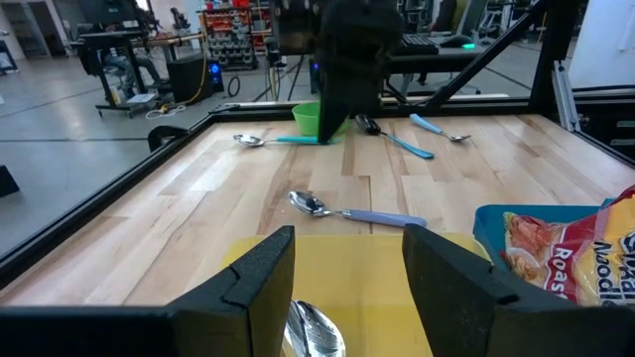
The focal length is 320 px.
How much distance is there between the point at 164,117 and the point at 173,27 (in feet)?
4.967

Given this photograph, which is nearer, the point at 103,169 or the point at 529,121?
the point at 529,121

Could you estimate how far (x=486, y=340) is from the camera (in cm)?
6.1

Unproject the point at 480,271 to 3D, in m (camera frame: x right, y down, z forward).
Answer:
(0.036, 0.020, 0.071)

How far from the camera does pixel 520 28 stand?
2.035 feet

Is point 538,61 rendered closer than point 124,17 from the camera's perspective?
Yes

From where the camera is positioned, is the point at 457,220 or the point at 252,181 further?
the point at 252,181

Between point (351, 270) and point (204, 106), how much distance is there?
4490 millimetres

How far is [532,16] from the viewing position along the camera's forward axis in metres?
0.606

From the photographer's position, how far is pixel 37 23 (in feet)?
17.307

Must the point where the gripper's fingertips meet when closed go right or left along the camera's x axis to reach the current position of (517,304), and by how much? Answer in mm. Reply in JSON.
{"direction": "right", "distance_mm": 25}

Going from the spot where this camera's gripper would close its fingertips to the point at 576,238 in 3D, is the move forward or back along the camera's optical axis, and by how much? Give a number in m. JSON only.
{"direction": "forward", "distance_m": 0.083}

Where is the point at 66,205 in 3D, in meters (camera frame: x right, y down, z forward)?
(-1.813, 0.171, 2.272)

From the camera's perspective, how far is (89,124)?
4.026 metres

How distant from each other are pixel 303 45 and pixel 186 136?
1.421 ft

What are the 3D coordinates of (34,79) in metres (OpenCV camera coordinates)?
(-4.823, -1.720, 5.357)

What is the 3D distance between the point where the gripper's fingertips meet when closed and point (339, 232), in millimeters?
260

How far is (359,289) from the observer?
0.278 metres

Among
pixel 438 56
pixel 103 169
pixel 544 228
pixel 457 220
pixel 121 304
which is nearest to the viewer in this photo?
pixel 544 228

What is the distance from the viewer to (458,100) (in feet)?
2.392

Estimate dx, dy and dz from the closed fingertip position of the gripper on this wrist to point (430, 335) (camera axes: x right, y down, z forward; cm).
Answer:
(2.0, 2.3, -2.3)

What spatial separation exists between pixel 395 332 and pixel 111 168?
3222 mm

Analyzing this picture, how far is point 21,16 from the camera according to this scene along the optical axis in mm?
5204

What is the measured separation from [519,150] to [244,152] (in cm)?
47.5

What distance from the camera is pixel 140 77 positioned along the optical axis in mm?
4267

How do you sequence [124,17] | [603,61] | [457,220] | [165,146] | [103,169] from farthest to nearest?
[124,17], [603,61], [103,169], [165,146], [457,220]

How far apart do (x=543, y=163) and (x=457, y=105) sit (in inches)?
10.52
